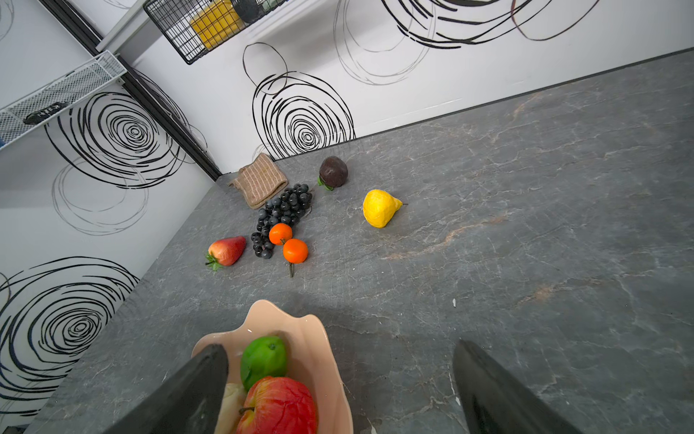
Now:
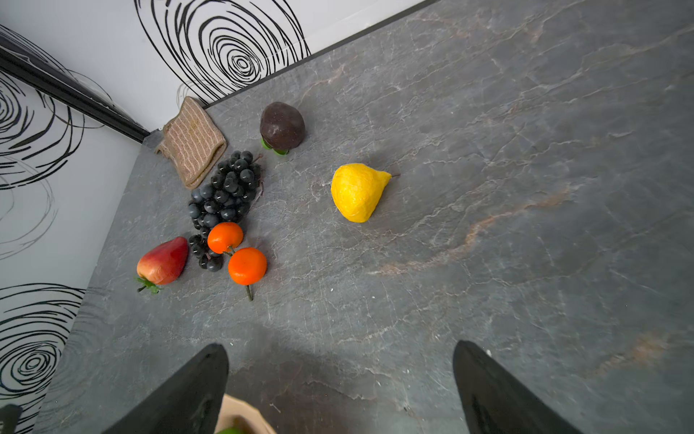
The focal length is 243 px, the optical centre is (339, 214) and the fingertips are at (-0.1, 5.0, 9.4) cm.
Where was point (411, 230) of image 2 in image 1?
[412, 234]
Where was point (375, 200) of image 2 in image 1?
[390, 215]
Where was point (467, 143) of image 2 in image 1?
[451, 189]
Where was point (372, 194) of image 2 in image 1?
[389, 207]
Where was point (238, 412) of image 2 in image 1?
[279, 327]
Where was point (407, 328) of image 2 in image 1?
[403, 289]
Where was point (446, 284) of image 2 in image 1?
[431, 263]
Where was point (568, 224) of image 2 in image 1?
[505, 231]
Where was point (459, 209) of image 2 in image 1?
[443, 223]
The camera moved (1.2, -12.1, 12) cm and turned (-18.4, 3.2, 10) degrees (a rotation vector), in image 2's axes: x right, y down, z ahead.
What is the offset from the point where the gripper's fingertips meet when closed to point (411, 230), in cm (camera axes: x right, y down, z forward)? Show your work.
Same point in image 1: (412, 234)
Lens distortion: small
Corrected for the turn = (412, 234) rotated by (18.4, -3.2, -10) degrees = (395, 143)
Shift in y = 143 - 230 = -87 px
Pixels from centre = 143 - 214 = -71 px
Depth = (focal length * move down - pixels from centre * move ahead) / shift = (243 * (-12.1) - (-71) * 12) / (-87) = (-2940.3 - (-852)) / (-87) = -2088.3 / (-87) = 24.0 cm
Right of the camera = (x - centre x) * depth / focal length = (411 - 339) * 24.0 / 243 = 7.1 cm
Down from the camera = (y - centre y) * depth / focal length = (230 - 214) * 24.0 / 243 = 1.6 cm
From the fingertips = (right, down, depth) - fingertips = (7.1, 1.6, 24.0) - (-0.1, 5.0, 9.4) = (7.2, -3.4, 14.6) cm
If I closed now, would that point be between the fingertips? no
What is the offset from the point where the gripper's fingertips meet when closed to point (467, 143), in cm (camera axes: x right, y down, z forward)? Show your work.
Same point in image 1: (451, 189)
Lens distortion: small
Corrected for the turn = (451, 189) rotated by (18.4, -3.2, -10) degrees = (432, 86)
Shift in y = 86 - 143 = -57 px
Pixels from centre = 86 - 214 = -128 px
Depth = (focal length * move down - pixels from centre * move ahead) / shift = (243 * (-12.1) - (-128) * 12) / (-57) = (-2940.3 - (-1536)) / (-57) = -1404.3 / (-57) = 24.6 cm
Right of the camera: about 13.0 cm
Down from the camera: about -6.8 cm
From the fingertips = (right, down, depth) - fingertips = (13.0, -6.8, 24.6) - (-0.1, 5.0, 9.4) = (13.1, -11.8, 15.2) cm
If I closed now, would that point be between the fingertips? no
